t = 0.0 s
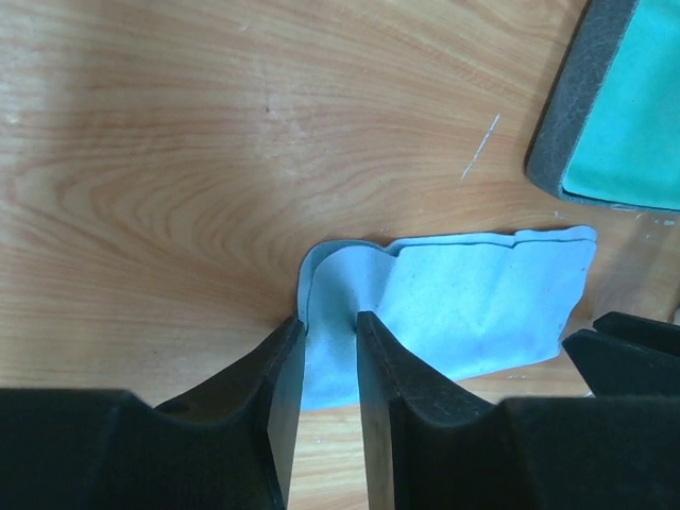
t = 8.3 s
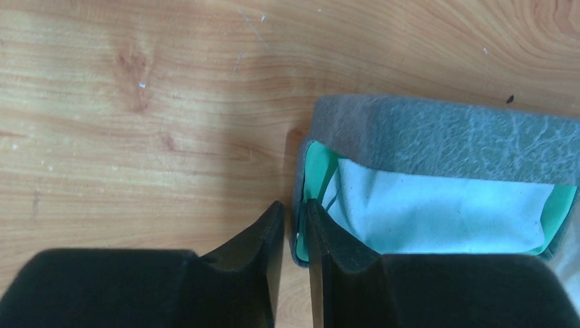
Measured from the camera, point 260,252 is 8.0 cm away.
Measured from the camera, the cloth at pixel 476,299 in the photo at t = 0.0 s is 18.1 cm away.
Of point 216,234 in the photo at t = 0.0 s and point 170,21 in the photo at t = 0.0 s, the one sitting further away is point 216,234 in the photo at t = 0.0 s.
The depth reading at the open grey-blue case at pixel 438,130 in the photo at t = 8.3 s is 6.3 cm.
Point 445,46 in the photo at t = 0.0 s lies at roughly 12.8 cm from the camera.
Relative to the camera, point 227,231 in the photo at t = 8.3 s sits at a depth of 15.2 cm.
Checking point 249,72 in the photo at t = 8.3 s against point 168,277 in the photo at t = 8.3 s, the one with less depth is point 168,277 in the photo at t = 8.3 s.
